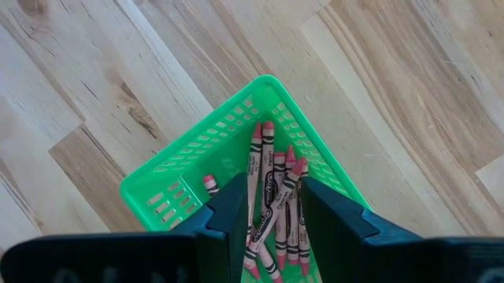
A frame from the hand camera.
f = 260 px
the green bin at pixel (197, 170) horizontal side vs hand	left
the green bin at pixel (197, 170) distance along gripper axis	85 mm
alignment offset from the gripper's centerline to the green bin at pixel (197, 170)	left by 58 mm, then down by 36 mm
